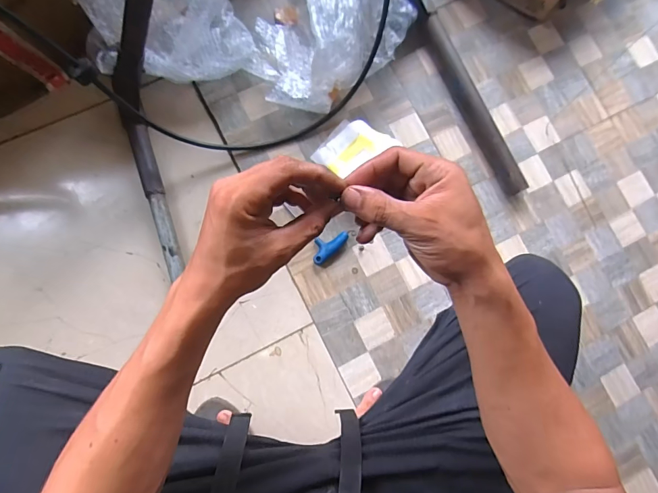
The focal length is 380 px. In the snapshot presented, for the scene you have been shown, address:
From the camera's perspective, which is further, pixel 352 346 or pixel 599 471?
pixel 352 346

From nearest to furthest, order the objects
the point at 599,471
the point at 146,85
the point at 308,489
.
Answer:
1. the point at 599,471
2. the point at 308,489
3. the point at 146,85

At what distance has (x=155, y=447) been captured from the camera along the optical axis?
303 mm

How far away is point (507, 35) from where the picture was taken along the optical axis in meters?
0.883

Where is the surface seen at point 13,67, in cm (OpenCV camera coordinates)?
(-58.0, -32.8, 70.7)

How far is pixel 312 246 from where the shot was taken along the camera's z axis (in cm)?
77.9

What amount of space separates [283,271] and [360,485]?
0.431 metres

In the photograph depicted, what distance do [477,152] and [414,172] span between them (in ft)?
1.993

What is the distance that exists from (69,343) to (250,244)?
64.9cm

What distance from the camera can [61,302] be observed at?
2.411 ft

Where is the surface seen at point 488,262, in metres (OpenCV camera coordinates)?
(0.120, 0.012, 0.291)

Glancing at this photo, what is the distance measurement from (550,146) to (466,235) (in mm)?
709

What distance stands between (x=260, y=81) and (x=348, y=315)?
52.4 centimetres

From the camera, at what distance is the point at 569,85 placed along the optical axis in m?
0.861

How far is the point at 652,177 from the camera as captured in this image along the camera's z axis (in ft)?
2.811

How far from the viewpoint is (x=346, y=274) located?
77.7cm

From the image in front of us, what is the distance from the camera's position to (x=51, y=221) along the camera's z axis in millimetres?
754

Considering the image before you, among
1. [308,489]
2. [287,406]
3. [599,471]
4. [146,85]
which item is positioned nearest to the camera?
[599,471]

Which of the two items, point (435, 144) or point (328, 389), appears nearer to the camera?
point (328, 389)

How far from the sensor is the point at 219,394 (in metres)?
0.726

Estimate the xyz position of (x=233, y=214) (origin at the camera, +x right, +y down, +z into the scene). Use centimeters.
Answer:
(-6.5, -2.2, 26.1)

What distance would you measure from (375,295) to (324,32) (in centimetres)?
52.5
